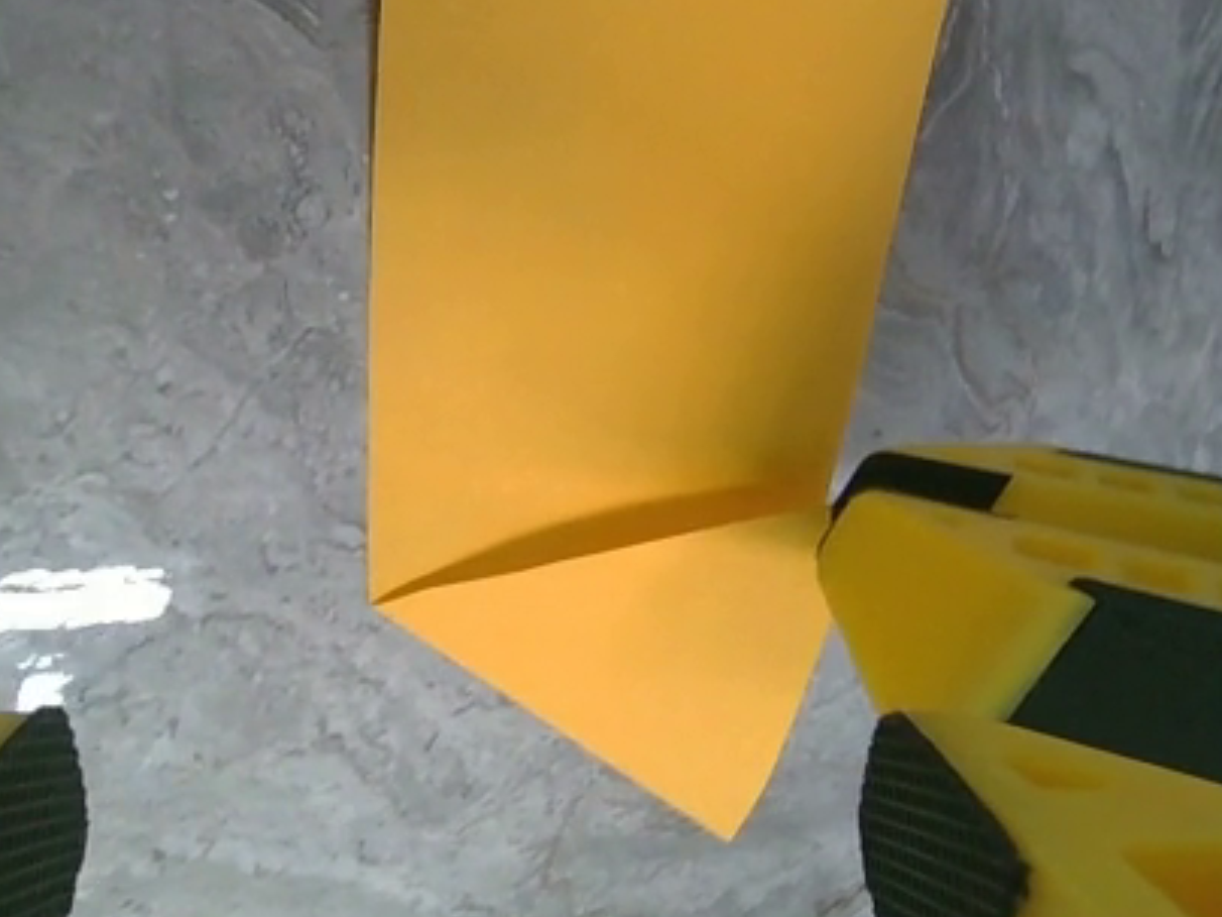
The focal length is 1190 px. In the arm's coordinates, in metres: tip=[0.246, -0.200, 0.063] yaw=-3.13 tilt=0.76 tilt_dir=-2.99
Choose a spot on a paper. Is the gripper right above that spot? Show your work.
Paper: pixel (657, 37)
Going straight down, the gripper lands at: (140, 532)
Error right in the picture: about 0.076 m
Error up in the picture: about 0.047 m
Picture right, in the arm's axes = (cos(yaw), sin(yaw)) = (cos(-3.13), sin(-3.13)) = (-1.000, -0.012)
Picture up, in the arm's axes = (-sin(yaw), cos(yaw)) = (0.012, -1.000)
Move = error right * picture right + error up * picture up = 0.076 * (-1.000, -0.012) + 0.047 * (0.012, -1.000) = (-0.075, -0.048) m
New position = tip + move = (0.246, -0.200) + (-0.075, -0.048) = (0.171, -0.248) m
Length of the move = sqrt((-0.075)^2 + (-0.048)^2) = 0.089 m
Lined up (within 0.02 m)? 0.089 >= 0.02, so no
